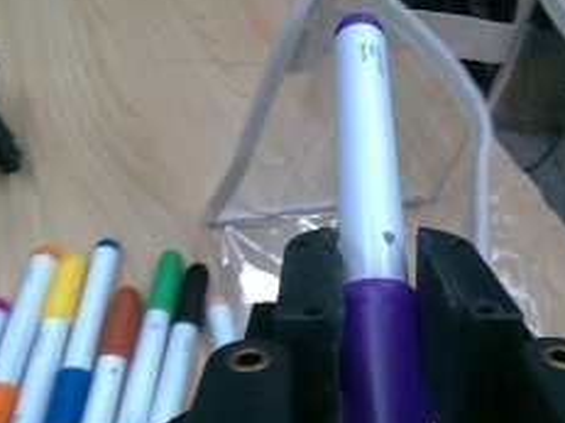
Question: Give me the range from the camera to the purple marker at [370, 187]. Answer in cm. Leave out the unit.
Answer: 14.6

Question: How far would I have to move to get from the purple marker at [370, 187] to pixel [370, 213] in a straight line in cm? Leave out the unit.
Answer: 1.3

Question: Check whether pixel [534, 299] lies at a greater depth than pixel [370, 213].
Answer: yes

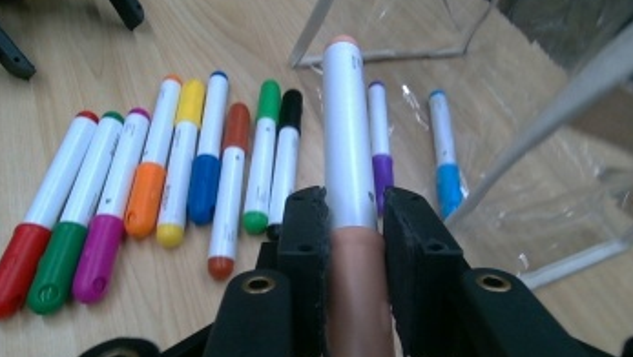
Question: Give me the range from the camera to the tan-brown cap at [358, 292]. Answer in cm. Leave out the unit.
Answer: 9.0

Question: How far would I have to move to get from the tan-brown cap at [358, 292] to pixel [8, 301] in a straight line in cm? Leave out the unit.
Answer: 18.6

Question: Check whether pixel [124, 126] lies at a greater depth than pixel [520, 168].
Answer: no

